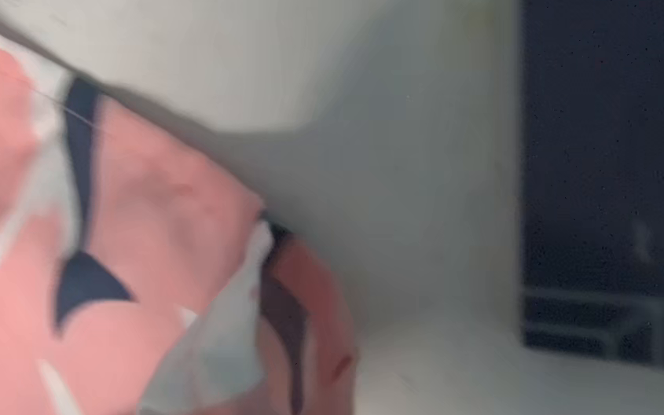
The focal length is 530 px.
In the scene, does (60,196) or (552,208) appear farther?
(60,196)

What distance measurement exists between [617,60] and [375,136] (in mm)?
37

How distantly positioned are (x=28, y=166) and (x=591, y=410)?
0.13 meters

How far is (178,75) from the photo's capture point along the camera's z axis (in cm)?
11.9

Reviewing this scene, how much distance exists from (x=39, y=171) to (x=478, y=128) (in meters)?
0.10

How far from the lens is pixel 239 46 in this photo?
0.11m

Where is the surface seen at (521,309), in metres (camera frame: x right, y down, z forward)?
(0.029, 0.016, 0.104)

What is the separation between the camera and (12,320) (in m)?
0.13

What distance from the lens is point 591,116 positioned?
95 mm

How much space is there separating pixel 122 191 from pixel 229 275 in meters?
0.03

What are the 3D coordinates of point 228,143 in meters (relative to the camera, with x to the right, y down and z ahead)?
(-0.024, -0.013, 0.117)

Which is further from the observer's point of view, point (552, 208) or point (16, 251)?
point (16, 251)

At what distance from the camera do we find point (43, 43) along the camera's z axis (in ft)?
0.43

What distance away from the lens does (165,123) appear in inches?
4.79

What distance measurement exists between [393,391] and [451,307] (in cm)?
2.0

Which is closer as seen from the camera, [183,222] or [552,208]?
[552,208]

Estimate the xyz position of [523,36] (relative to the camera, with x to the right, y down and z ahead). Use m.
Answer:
(0.028, -0.026, 0.096)

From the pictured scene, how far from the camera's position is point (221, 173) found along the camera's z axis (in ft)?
0.39

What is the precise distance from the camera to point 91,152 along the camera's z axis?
0.12 meters

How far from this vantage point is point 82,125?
0.405 feet
